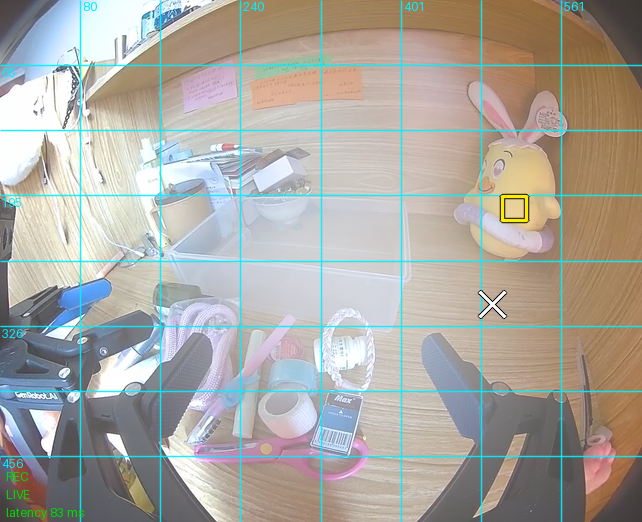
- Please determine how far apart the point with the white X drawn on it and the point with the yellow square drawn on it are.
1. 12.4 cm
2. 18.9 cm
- 1.
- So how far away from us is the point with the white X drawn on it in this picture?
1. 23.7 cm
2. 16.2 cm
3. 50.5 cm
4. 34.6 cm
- 1.
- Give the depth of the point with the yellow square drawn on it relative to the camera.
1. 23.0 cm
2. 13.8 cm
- 1.
